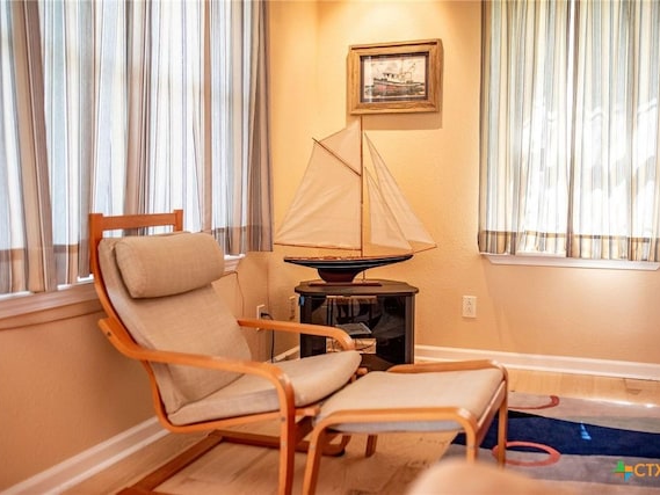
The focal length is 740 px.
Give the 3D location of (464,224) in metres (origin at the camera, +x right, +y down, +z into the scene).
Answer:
(0.78, -0.14, 4.28)

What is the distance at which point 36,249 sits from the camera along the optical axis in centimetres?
231

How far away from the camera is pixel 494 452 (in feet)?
9.27

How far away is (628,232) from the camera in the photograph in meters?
3.85

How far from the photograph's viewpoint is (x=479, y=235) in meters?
4.18

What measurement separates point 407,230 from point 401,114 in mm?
833

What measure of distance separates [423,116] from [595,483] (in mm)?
2402

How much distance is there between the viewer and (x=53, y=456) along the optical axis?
8.17 ft

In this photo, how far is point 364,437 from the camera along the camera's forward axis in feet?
10.1

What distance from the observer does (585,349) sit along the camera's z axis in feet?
13.4

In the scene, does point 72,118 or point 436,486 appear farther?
point 72,118

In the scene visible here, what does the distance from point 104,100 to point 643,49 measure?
2.72m

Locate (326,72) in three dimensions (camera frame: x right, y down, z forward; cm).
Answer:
(-2, -107, 450)

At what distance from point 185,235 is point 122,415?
0.74 m

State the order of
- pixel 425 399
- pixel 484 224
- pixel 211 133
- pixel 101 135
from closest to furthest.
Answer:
pixel 425 399 < pixel 101 135 < pixel 211 133 < pixel 484 224

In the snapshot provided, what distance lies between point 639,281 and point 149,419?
2632 millimetres

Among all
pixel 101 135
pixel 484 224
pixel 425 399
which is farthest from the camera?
pixel 484 224

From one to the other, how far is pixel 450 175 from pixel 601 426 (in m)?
1.71

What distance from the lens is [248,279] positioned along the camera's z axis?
12.6 ft

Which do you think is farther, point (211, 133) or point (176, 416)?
point (211, 133)

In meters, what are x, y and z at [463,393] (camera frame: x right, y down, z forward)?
(0.41, 0.45, 2.25)

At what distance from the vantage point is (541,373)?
13.3 feet

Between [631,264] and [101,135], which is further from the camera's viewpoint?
[631,264]
